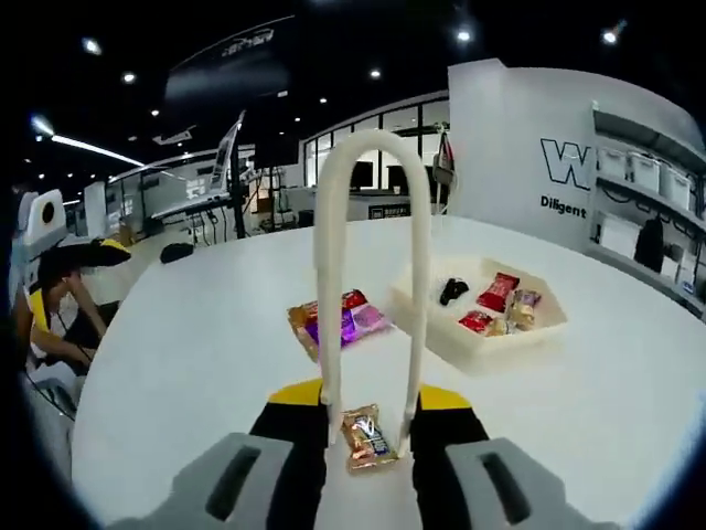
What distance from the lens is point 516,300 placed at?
0.222 meters

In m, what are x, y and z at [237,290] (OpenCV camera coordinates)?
(-0.176, 0.017, 0.287)

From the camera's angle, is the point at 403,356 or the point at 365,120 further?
the point at 365,120

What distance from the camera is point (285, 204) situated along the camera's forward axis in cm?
447.7

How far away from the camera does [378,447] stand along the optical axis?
10.5 centimetres

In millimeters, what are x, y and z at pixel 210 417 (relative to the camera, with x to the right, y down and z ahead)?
(-106, 96, 112)

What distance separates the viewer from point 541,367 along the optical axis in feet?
0.512

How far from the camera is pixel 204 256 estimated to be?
430mm

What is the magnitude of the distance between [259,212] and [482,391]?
5909mm

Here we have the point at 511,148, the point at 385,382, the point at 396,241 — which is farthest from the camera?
the point at 511,148

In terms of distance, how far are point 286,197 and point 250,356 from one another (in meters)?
4.877

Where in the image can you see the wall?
(574, 133)

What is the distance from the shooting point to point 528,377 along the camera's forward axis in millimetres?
149

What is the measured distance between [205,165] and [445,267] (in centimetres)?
651.7

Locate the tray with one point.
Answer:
(485,337)

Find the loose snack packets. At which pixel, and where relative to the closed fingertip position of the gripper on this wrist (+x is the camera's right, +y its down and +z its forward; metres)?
(349,325), offset (-0.025, -0.015, 0.072)

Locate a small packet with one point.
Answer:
(367,438)

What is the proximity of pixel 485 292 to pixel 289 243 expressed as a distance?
0.417 m

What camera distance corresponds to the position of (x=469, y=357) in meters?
0.174

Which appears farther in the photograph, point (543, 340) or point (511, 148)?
point (511, 148)

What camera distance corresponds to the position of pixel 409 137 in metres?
3.272
